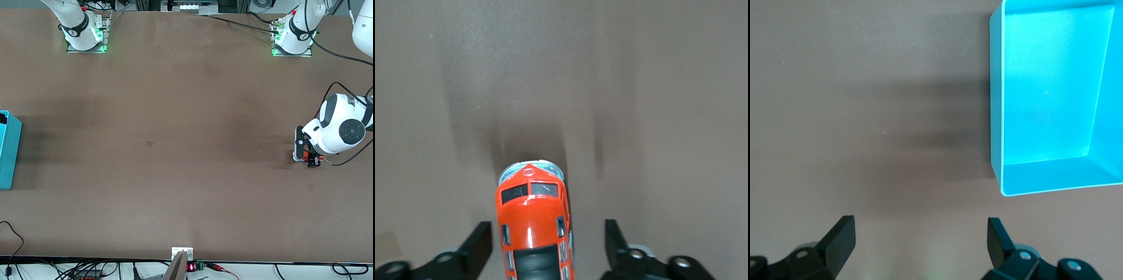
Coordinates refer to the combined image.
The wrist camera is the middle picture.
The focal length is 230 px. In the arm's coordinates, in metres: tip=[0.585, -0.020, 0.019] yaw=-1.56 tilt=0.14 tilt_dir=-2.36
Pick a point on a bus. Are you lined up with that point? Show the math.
Bus: at (532, 227)
Going straight down, the gripper lands at: (549, 228)
Error right in the image ≈ -0.010 m
Error up in the image ≈ 0.016 m
Image right, in the arm's axes = (cos(yaw), sin(yaw)) = (cos(-1.56), sin(-1.56)) = (0.011, -1.000)
Image up, in the arm's axes = (-sin(yaw), cos(yaw)) = (1.000, 0.011)
Move = error right × image right + error up × image up = -0.010 × (0.011, -1.000) + 0.016 × (1.000, 0.011) = (0.016, 0.010) m
New position = tip + move = (0.585, -0.020) + (0.016, 0.010) = (0.601, -0.010) m
Distance to move = √(0.016² + 0.010²) = 0.019 m
Lined up (within 0.02 m)? 0.019 < 0.02, so yes
